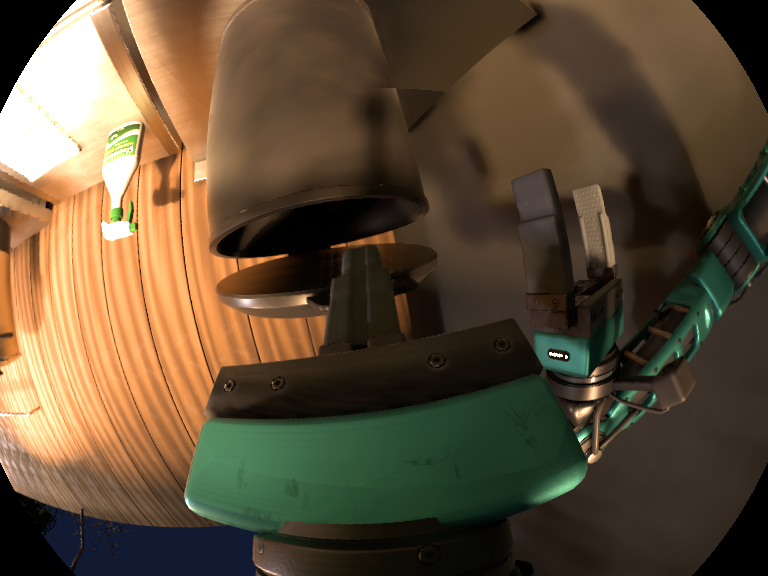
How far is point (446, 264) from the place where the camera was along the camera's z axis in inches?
29.71

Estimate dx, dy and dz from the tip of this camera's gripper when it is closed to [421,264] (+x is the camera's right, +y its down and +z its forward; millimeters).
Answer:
(42, -7, 55)

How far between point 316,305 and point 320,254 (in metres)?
0.201

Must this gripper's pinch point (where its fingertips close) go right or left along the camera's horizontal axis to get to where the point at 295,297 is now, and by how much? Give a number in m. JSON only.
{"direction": "left", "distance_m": 0.048}

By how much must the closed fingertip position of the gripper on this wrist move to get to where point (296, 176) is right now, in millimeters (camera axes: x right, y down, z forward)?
(-48, -63, 2)

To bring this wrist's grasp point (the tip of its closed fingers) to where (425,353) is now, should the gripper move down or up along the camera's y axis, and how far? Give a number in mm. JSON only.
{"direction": "down", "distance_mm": 30}

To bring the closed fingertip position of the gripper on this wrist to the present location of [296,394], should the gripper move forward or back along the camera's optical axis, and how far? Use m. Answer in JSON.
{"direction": "back", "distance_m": 0.094}

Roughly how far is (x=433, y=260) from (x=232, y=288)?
0.601ft

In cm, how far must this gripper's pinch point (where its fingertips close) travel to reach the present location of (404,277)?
4.3

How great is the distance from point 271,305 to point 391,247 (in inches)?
7.60

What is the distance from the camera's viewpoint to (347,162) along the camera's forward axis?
0.165 m

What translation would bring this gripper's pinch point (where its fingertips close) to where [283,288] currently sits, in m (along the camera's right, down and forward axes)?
(-0.062, 0.013, 0.023)

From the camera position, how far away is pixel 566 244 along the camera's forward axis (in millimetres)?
119

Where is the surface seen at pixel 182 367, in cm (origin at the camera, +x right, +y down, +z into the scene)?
(-53.5, 21.1, 50.3)

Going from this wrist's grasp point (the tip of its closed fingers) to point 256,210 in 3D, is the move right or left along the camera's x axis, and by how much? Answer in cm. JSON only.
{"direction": "left", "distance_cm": 7.6}

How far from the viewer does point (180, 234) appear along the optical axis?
50.7 centimetres

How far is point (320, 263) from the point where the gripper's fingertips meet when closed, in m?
0.124

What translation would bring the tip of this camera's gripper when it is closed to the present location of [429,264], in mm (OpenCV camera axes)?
(51, -8, 66)

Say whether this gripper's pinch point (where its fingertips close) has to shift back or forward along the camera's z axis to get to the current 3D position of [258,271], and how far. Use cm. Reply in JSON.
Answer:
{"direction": "forward", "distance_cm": 11.3}

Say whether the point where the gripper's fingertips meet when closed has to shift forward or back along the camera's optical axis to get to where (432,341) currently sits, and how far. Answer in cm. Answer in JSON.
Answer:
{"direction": "back", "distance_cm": 8.6}
